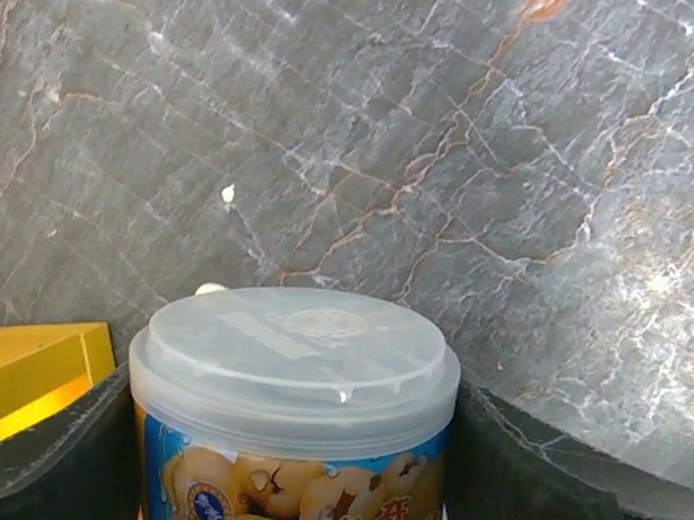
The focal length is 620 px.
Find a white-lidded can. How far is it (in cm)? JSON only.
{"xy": [295, 406], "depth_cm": 9.8}
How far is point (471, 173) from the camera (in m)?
0.141
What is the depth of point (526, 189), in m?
0.139
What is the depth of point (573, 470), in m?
0.084
